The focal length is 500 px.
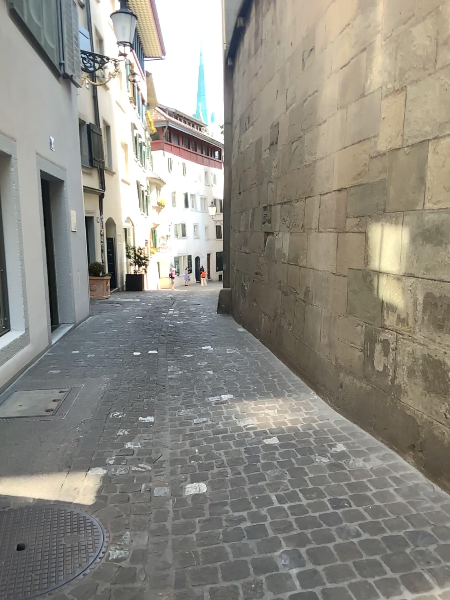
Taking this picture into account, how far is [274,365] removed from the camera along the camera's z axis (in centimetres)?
489

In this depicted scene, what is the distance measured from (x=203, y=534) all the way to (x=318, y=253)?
2.38 meters

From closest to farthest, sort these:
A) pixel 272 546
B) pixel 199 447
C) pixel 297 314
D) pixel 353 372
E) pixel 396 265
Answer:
pixel 272 546 < pixel 396 265 < pixel 199 447 < pixel 353 372 < pixel 297 314

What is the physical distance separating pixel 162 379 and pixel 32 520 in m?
2.29

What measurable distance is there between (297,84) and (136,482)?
3.72 m

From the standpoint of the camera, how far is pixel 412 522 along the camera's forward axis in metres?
2.21

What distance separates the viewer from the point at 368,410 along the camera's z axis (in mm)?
3174

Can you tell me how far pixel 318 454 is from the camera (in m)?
2.89

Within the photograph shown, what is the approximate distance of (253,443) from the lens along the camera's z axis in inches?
122

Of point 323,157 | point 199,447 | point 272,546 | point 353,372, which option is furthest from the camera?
point 323,157

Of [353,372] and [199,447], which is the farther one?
[353,372]

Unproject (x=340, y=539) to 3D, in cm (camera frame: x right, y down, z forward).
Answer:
(49, 103, 212)

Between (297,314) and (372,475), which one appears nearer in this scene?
(372,475)

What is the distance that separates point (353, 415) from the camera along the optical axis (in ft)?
11.0

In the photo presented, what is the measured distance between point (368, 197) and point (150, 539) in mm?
2295

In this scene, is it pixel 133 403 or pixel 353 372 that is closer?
pixel 353 372

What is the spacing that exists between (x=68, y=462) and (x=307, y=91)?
136 inches

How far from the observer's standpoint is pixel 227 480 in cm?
267

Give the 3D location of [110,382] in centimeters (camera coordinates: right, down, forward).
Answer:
(-105, 76, 452)

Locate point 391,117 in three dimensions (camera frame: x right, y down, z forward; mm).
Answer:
(944, -1033, 2838)

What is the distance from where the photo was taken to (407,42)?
2.68m

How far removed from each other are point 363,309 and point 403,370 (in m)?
0.54

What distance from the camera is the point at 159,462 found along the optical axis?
2.93 metres
